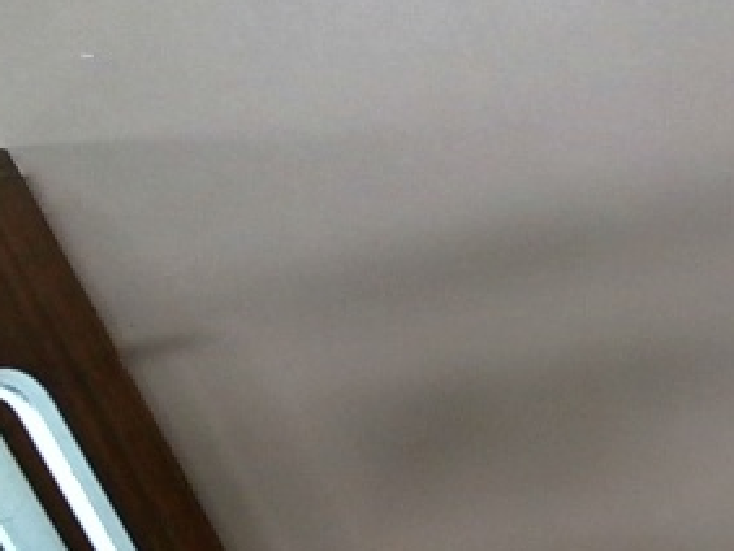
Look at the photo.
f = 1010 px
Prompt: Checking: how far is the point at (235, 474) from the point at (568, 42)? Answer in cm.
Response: 30.7 cm.

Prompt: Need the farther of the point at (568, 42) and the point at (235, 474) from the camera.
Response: The point at (235, 474).

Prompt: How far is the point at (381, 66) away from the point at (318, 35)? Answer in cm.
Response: 3.5 cm.

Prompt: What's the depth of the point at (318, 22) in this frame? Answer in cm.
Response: 52.7 cm.

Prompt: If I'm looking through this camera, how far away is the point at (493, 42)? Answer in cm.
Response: 51.6 cm.

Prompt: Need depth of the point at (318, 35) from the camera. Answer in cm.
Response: 52.8 cm.

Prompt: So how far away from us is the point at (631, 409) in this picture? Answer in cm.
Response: 55.6 cm.

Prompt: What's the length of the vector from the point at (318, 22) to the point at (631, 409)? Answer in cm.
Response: 26.8 cm.

